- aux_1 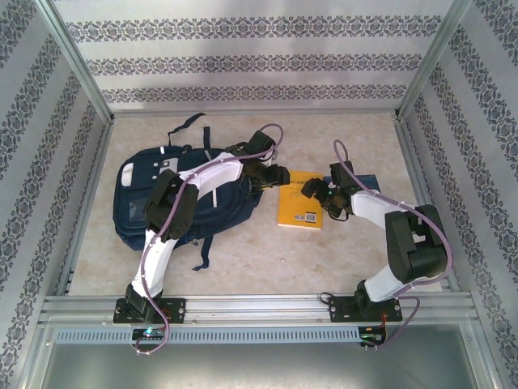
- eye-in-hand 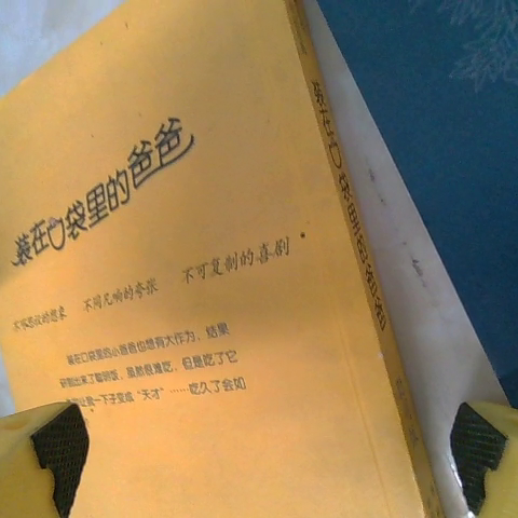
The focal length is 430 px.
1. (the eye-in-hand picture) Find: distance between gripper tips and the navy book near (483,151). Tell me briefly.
It's 0.071 metres.
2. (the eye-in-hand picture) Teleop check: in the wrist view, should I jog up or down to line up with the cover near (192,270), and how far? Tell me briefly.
Offset is 0.022 metres up.
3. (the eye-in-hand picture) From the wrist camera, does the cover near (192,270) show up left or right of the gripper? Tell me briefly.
Left for the cover near (192,270).
